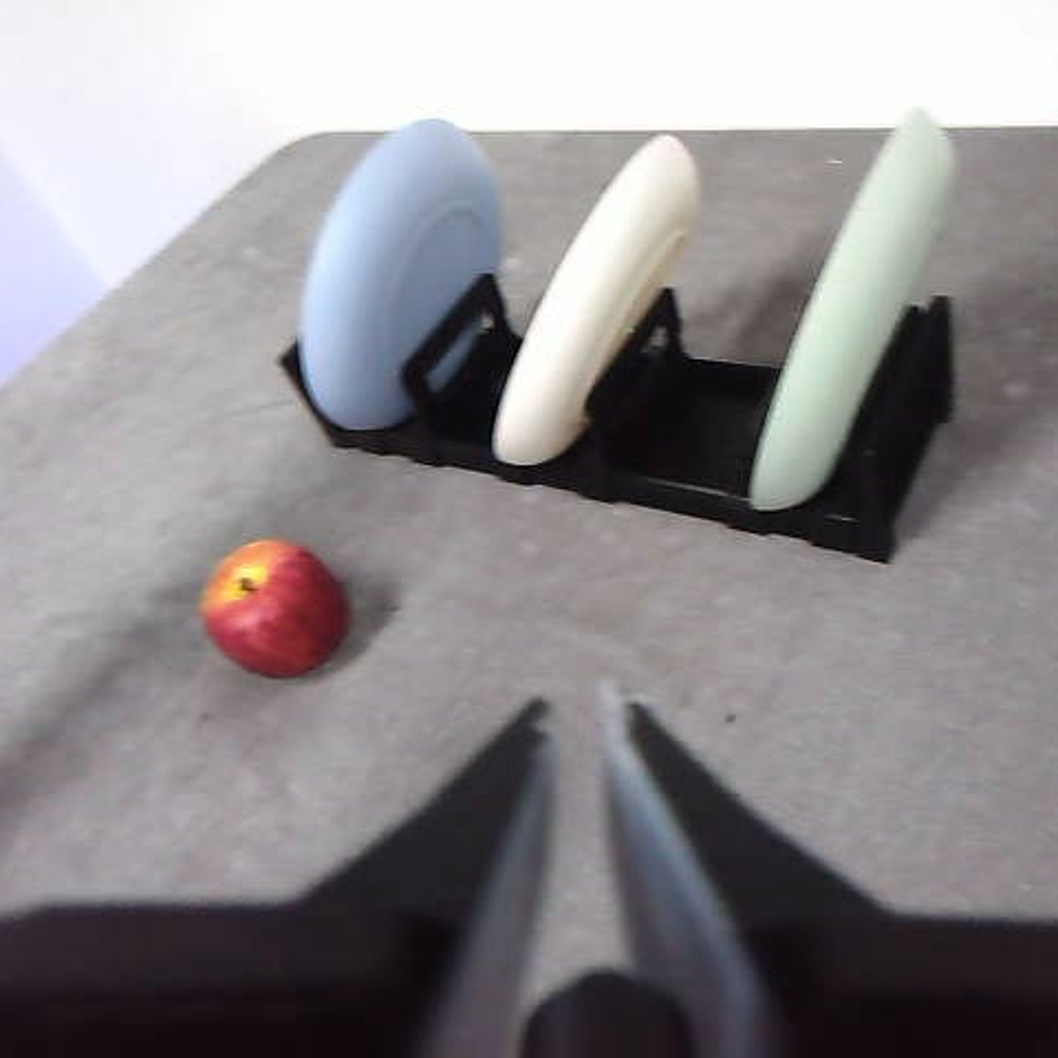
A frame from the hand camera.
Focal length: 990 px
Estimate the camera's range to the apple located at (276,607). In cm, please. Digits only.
52
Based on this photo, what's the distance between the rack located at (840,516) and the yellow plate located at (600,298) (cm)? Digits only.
16
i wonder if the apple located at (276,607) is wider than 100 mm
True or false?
False.
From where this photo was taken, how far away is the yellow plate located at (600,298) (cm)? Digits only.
48
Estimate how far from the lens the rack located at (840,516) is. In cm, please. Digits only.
50
